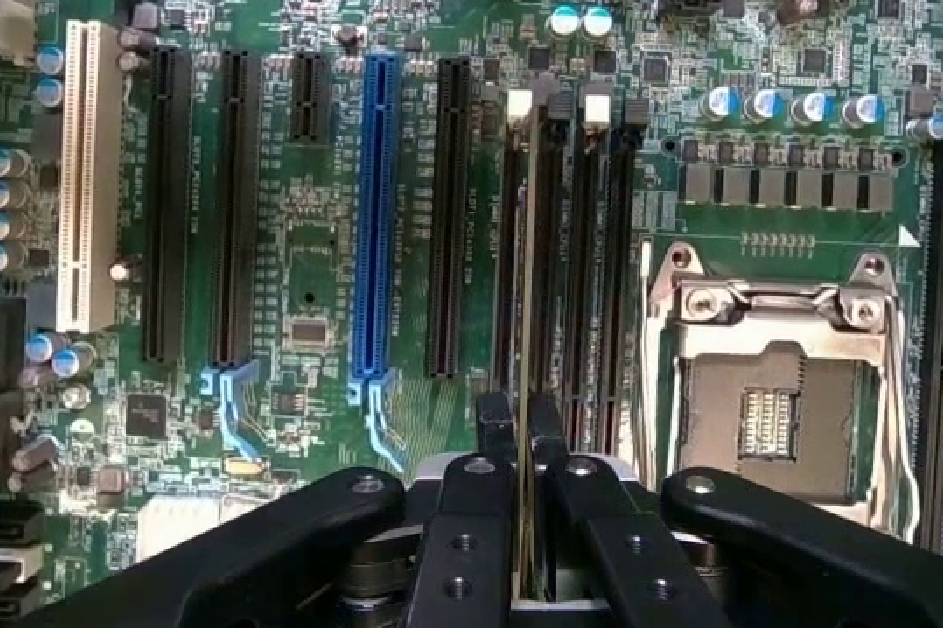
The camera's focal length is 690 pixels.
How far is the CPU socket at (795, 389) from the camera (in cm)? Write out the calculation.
Real size ≈ 7.5 cm
Opposite edges: (641, 382), (903, 394)
Size in pixels = sqrt((903 - 641)^2 + (394 - 382)^2) = 262 px
Distance from the camera = focal length * real size / size in pixels = 690 * 7.5 / 262 = 19.8 cm
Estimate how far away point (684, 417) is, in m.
0.198
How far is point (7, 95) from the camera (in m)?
0.201
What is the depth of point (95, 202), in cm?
18.8
